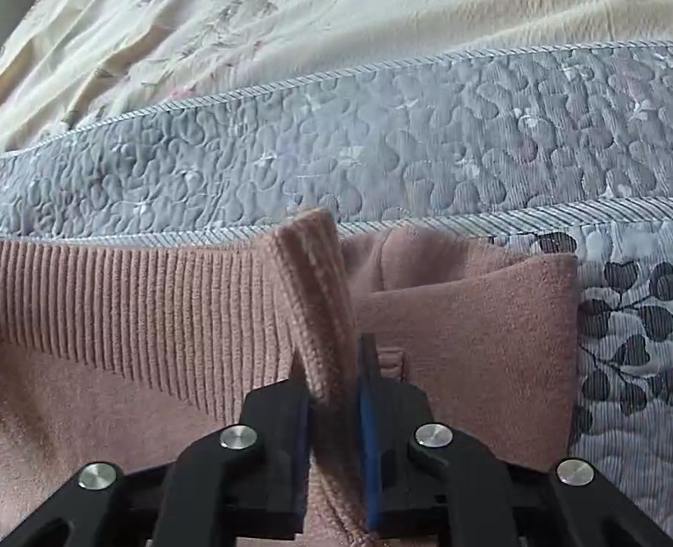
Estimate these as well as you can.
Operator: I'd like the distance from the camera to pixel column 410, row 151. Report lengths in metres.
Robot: In camera coordinates, pixel column 410, row 151 has a depth of 0.322 metres.
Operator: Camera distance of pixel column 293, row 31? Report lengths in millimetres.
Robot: From the viewpoint of this photo, pixel column 293, row 31 is 432 millimetres away.
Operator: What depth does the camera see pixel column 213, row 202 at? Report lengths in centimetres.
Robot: From where the picture was taken, pixel column 213, row 202 is about 39.2 centimetres away.
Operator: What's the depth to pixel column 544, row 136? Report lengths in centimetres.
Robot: The range from the camera to pixel column 544, row 136 is 27.7 centimetres.
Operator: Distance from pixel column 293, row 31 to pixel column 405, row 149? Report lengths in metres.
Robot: The vector from pixel column 405, row 149 to pixel column 293, row 31 has a length of 0.216 metres.
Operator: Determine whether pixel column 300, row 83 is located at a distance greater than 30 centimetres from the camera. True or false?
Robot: True.
